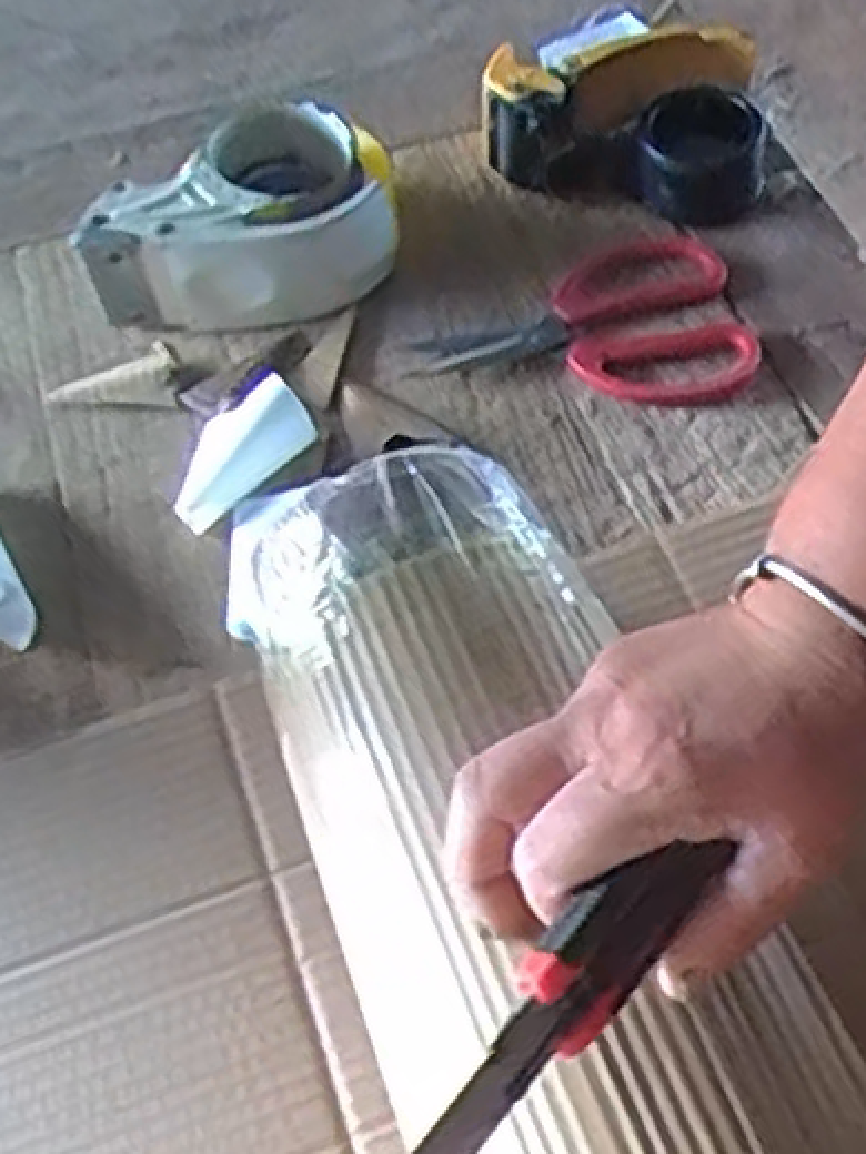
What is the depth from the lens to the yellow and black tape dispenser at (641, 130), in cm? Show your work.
Opposite edges: (481, 123), (766, 123)
Actual span across the view ≈ 17.1 cm
Span in the image = 766 - 481 = 285 px
Focal length ≈ 1320 px
Distance from the camera = focal length × actual span / span in the image = 1320 × 17.1 / 285 = 79.2 cm
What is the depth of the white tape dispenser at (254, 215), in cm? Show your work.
Opposite edges: (71, 234), (400, 232)
Actual span across the view ≈ 18.3 cm
Span in the image = √((400 - 71)² + (234 - 232)²) = 329 px
Distance from the camera = focal length × actual span / span in the image = 1320 × 18.3 / 329 = 73.4 cm
